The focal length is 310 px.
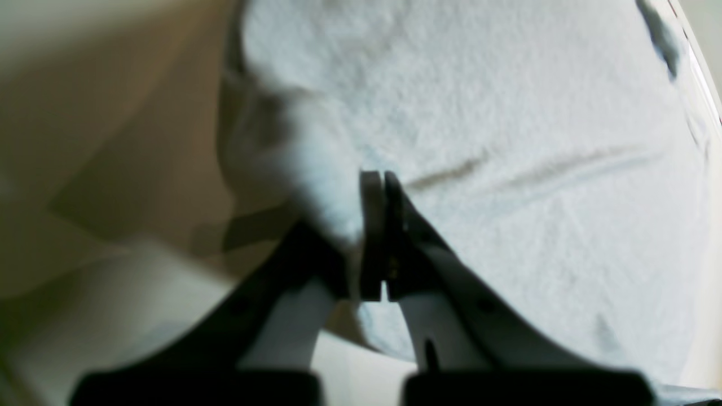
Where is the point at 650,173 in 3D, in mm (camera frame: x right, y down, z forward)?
(323, -37, 345)

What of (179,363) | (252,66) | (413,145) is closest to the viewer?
(179,363)

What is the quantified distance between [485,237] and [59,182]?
0.718 feet

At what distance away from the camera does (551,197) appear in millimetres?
250

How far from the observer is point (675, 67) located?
381mm

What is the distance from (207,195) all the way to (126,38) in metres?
0.066

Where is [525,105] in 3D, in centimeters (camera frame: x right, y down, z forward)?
(12.0, -7.6, 23.2)

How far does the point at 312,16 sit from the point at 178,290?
0.138m

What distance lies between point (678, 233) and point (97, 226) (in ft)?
1.907

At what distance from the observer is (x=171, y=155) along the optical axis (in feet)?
0.395

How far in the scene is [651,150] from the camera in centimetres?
34.5

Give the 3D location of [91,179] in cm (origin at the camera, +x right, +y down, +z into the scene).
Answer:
(-10.0, -1.0, 10.9)

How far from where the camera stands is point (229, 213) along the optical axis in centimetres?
12.8

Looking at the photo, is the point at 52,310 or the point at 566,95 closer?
the point at 52,310

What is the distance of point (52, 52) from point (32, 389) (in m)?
0.115

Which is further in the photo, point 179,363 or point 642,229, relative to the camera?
point 642,229

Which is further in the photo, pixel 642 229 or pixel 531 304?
pixel 642 229

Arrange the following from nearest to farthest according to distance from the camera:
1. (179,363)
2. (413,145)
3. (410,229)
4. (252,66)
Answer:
(179,363) < (410,229) < (252,66) < (413,145)

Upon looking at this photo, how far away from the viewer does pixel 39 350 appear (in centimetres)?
10.1

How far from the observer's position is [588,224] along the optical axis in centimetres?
27.9

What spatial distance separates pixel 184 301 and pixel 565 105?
0.303 m

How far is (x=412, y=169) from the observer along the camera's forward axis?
181 mm

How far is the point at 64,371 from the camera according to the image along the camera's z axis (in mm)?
103
